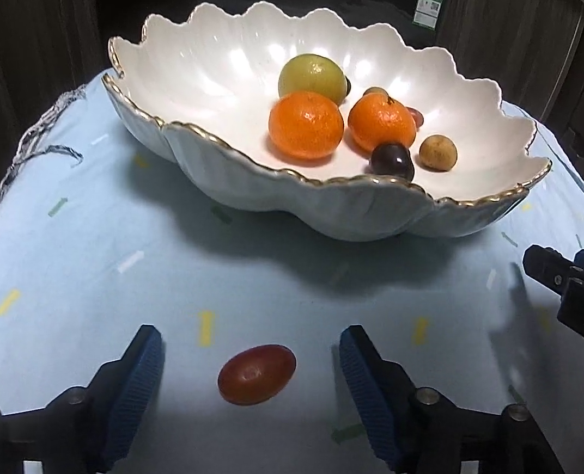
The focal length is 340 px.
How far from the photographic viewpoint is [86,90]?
239 mm

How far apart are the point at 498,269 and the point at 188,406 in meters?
0.184

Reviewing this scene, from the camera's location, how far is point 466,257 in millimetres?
177

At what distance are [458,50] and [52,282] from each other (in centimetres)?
65.4

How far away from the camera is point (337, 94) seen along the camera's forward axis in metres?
0.209

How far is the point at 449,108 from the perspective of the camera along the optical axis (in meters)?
0.249

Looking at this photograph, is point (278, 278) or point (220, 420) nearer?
point (220, 420)

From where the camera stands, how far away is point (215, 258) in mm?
149

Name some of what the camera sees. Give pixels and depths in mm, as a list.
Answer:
- red grape tomato [257, 374]: 106 mm
- white scalloped bowl [199, 54]: 230 mm

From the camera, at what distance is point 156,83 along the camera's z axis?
188 mm

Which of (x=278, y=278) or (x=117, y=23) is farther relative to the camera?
(x=117, y=23)

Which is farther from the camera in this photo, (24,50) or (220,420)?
(24,50)

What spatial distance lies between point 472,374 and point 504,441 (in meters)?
0.080

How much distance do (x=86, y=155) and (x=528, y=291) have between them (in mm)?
296

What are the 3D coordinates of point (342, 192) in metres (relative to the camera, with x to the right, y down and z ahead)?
(0.016, -0.013, 0.101)

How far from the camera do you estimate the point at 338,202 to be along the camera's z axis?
0.348 ft

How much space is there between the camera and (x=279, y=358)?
0.113 m

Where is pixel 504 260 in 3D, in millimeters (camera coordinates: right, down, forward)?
(137, 14, 182)
